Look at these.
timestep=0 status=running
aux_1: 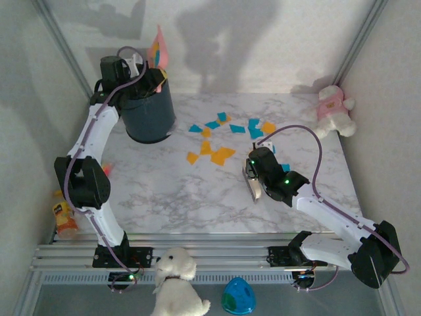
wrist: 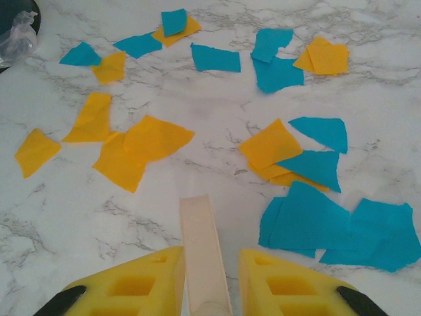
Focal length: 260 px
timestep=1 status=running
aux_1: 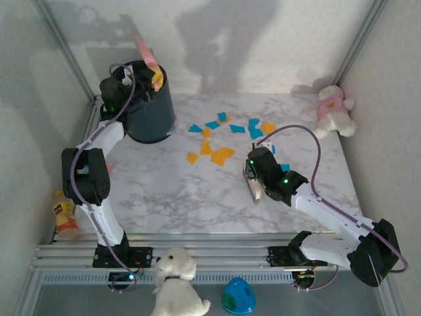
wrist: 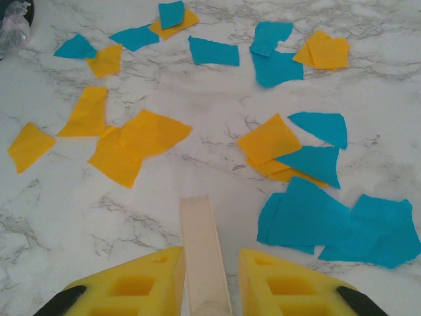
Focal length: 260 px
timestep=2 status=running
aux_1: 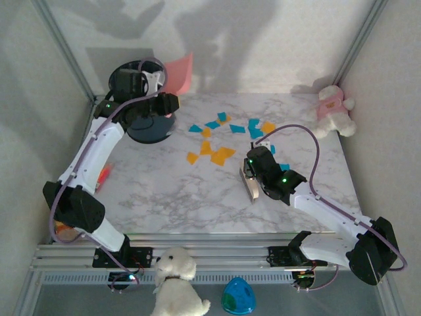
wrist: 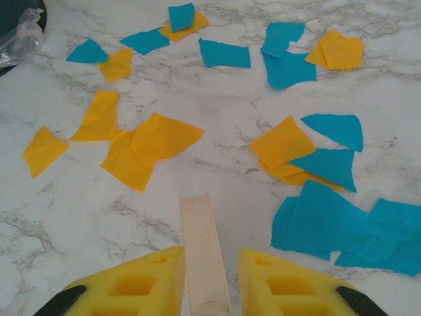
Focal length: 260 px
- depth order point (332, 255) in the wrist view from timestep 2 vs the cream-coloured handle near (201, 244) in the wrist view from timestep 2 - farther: point (332, 255) in the wrist view from timestep 2
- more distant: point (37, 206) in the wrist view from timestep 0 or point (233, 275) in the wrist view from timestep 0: point (37, 206) in the wrist view from timestep 0
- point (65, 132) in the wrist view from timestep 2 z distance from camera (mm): 313
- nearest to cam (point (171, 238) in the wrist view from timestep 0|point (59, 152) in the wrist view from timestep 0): point (171, 238) in the wrist view from timestep 0
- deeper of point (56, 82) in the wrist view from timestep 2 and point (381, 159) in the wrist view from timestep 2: point (56, 82) in the wrist view from timestep 2
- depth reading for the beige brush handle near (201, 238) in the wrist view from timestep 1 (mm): 149
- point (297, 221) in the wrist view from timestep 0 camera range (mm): 251
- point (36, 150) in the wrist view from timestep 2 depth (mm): 307
